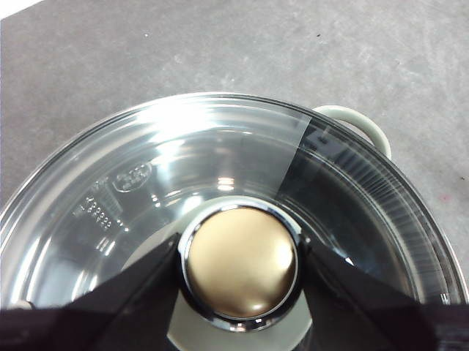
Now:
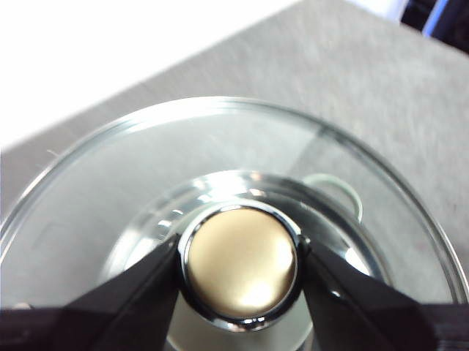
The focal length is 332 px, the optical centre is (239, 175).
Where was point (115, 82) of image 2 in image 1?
out of view
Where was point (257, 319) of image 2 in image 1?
moved
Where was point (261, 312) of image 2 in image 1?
moved
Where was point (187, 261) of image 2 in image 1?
moved
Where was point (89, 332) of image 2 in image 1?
on the gripper
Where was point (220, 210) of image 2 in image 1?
moved
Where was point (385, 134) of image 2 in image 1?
[397, 58]
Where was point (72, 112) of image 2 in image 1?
out of view
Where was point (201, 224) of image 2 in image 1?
moved
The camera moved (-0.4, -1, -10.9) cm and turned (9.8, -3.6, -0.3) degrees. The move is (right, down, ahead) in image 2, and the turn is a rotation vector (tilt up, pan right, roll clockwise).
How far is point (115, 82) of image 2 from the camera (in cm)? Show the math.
In image 1: out of view, so can't triangulate
Depth by eye ~ 59.0 cm
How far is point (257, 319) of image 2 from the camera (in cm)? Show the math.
In image 1: it moved, so can't triangulate
Depth by eye ~ 10.0 cm
